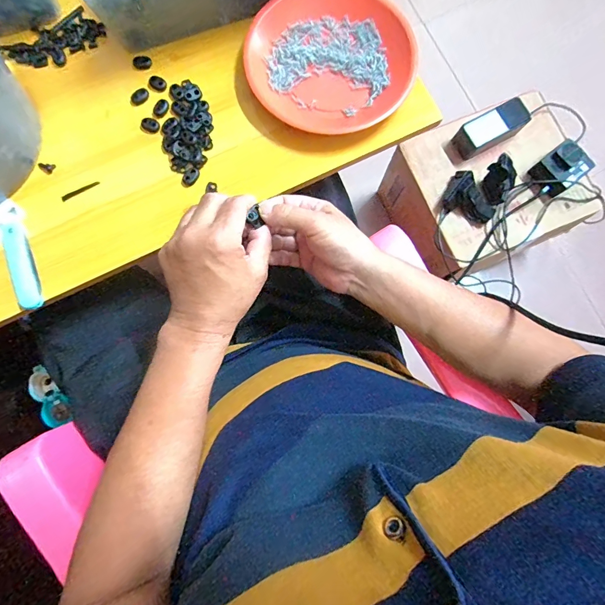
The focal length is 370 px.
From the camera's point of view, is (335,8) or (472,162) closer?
(335,8)

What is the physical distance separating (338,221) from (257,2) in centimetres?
30.7

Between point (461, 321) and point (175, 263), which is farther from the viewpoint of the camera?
point (461, 321)

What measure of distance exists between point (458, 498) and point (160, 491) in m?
0.223

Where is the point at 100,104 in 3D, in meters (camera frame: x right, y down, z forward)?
(-0.244, -0.239, 0.442)

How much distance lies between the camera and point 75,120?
17.32 inches

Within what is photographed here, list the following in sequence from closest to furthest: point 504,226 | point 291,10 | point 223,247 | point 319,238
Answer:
point 223,247, point 319,238, point 291,10, point 504,226

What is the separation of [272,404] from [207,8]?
1.467ft

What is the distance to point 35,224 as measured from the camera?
0.414 metres

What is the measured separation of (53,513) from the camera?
15.14 inches

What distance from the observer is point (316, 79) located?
0.432 m

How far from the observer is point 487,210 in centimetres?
68.1

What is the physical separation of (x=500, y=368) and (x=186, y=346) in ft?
0.963

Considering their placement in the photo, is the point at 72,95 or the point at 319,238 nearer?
the point at 319,238

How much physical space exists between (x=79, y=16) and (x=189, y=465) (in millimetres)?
534

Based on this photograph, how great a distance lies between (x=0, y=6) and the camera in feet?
1.476

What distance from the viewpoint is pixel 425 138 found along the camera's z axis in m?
0.700

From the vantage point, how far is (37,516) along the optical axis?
0.383 m

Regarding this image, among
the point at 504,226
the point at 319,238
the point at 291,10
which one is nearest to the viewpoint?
the point at 319,238

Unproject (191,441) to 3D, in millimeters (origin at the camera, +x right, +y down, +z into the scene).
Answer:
(-92, 115, 317)

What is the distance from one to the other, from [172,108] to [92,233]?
17.3 cm

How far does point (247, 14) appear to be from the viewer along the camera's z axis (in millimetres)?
436

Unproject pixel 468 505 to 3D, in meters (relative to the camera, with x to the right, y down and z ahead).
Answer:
(0.089, 0.109, 0.204)
